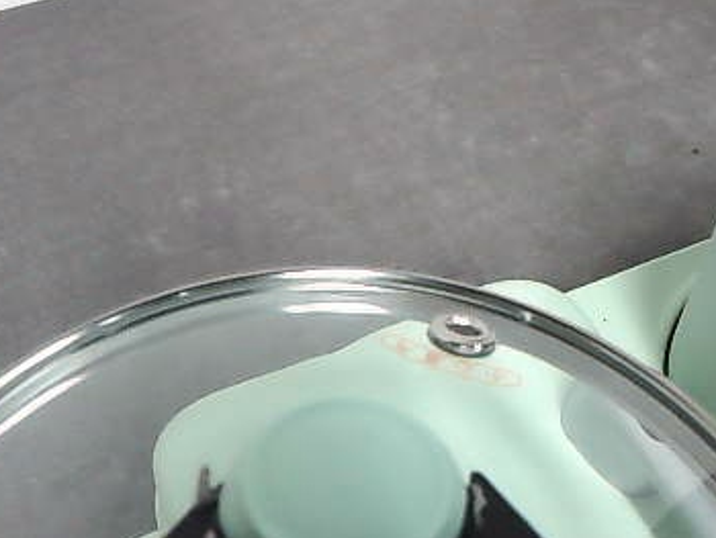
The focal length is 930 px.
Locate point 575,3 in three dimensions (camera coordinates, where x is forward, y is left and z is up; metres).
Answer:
(0.596, -0.138, 0.169)

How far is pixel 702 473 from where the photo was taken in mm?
170

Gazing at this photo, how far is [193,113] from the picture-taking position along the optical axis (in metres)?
0.536

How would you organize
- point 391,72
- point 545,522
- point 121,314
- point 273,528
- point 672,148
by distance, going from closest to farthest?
1. point 273,528
2. point 545,522
3. point 121,314
4. point 672,148
5. point 391,72

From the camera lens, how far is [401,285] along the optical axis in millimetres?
195

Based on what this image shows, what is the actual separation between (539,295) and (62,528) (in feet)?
0.708

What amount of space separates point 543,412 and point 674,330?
21.4cm

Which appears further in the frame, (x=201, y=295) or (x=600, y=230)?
(x=600, y=230)

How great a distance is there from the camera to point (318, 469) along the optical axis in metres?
0.111

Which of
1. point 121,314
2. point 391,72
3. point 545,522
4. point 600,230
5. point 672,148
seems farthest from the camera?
point 391,72

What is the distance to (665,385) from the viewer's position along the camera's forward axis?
0.181 metres

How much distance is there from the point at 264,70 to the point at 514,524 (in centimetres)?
48.3

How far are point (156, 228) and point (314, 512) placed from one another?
0.391 m

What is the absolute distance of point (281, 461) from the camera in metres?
0.111

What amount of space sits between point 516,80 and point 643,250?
0.139 meters

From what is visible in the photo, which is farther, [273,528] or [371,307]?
[371,307]

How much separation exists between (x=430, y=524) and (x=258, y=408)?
7.1 cm

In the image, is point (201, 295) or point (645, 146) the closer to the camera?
point (201, 295)

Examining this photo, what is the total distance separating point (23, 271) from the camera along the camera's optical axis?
0.463 m

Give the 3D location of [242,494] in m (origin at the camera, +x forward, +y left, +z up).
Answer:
(0.108, 0.013, -0.026)

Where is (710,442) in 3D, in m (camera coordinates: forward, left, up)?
(0.172, -0.065, -0.032)

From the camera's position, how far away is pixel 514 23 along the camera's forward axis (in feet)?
1.914

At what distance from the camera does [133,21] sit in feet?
1.930
